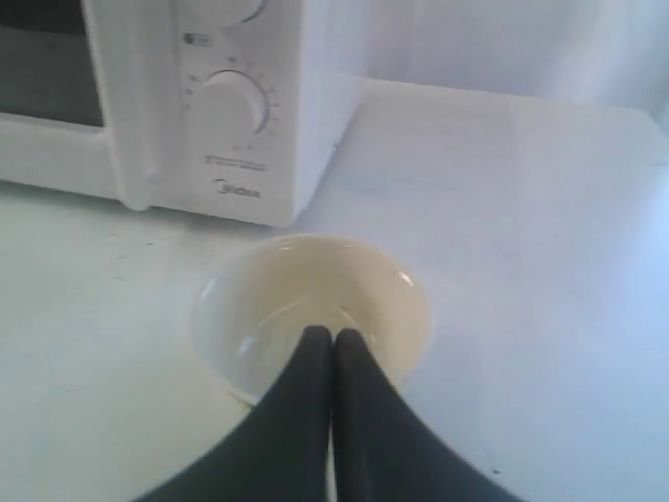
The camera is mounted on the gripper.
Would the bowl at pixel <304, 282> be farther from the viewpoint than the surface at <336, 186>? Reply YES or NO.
NO

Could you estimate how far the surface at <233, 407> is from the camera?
About 0.286 m

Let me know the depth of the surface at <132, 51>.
About 0.318 m

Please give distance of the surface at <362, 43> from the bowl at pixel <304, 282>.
About 0.298 m

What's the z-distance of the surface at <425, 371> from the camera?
About 0.307 m

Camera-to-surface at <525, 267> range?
About 0.390 m

